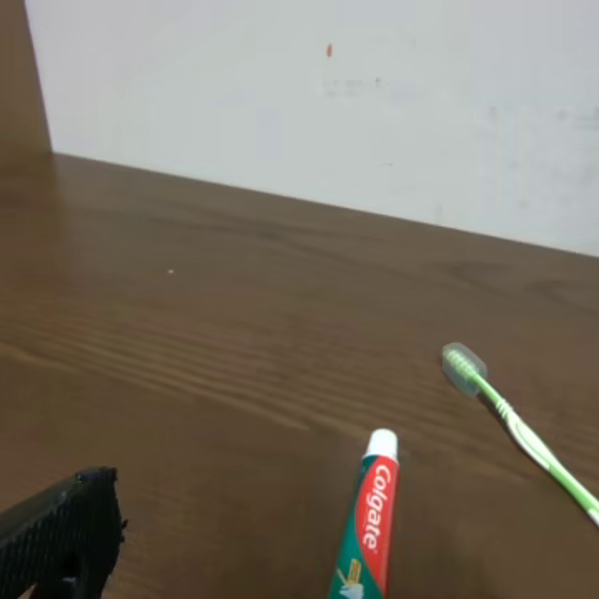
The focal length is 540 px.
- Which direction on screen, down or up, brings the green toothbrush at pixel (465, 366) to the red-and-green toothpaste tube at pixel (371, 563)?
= down
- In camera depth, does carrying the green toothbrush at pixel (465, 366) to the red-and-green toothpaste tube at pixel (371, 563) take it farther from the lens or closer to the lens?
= closer
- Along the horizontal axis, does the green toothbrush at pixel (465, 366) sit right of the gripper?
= Yes.
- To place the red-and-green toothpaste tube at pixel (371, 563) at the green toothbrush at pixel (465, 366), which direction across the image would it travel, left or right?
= right
